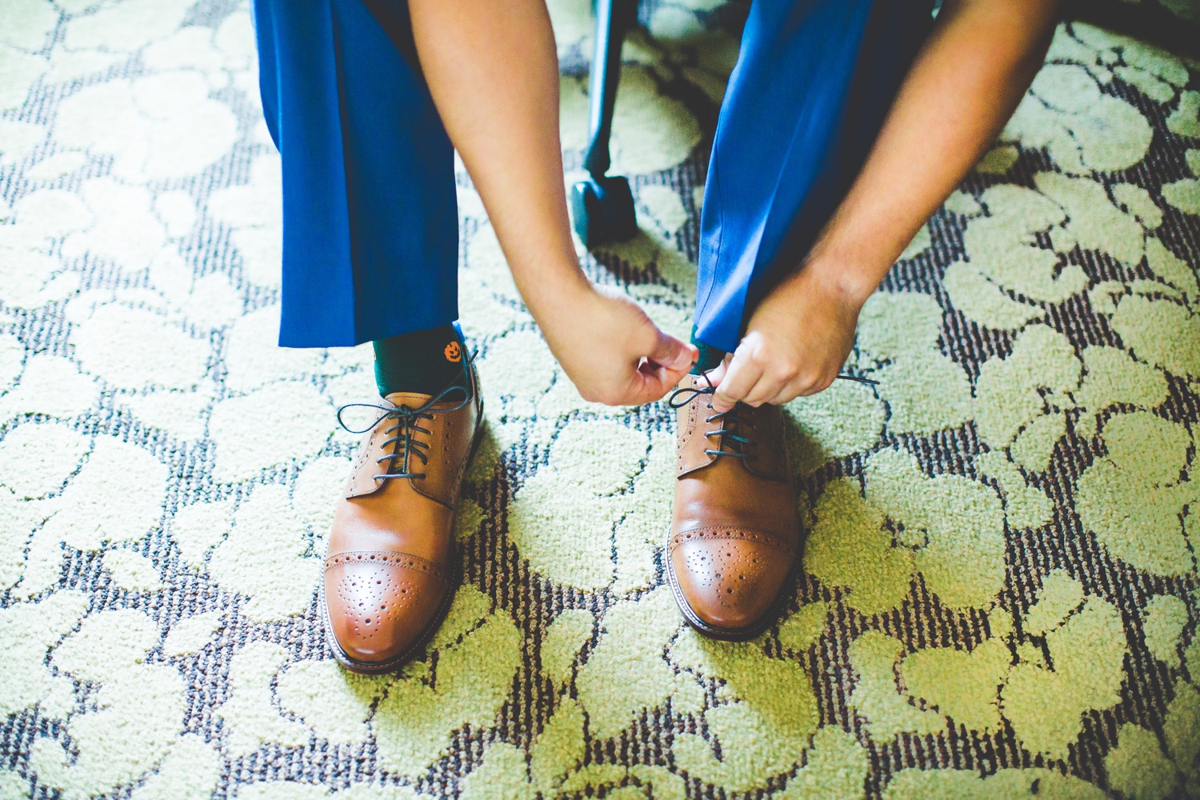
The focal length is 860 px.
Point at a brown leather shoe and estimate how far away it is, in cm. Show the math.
Location: (398, 528)
Opposite edges: (360, 672), (468, 365)
Size in the image = sqrt((468 - 360)^2 + (672 - 365)^2) = 325 px
Physical size ≈ 25.2 cm
Depth = focal length * physical size / size in the image = 860 * 25.2 / 325 = 66.7 cm
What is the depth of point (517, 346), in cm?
81.9
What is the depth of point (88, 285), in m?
0.834
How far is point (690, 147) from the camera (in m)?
0.967
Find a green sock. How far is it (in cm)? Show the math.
Location: (422, 362)
Opposite edges: (376, 369), (466, 354)
Size in the image = sqrt((466 - 376)^2 + (369 - 354)^2) = 91 px
Physical size ≈ 7.4 cm
Depth = focal length * physical size / size in the image = 860 * 7.4 / 91 = 69.9 cm
